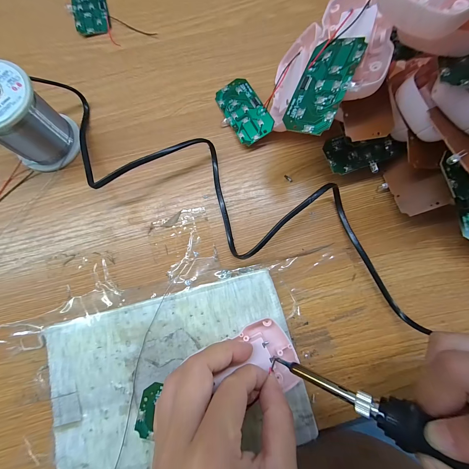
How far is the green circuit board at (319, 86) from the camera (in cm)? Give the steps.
Edges: (346, 37), (302, 133)
True size ≈ 7.8 cm
Apparent size = sqrt((346 - 302)^2 + (133 - 37)^2) = 106 px
Focal length ≈ 230 px
Depth = focal length * true size / apparent size = 230 * 7.8 / 106 = 16.9 cm
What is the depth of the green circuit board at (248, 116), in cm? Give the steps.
Edges: (225, 85), (262, 138)
True size ≈ 6.5 cm
Apparent size = sqrt((262 - 225)^2 + (138 - 85)^2) = 65 px
Depth = focal length * true size / apparent size = 230 * 6.5 / 65 = 23.0 cm
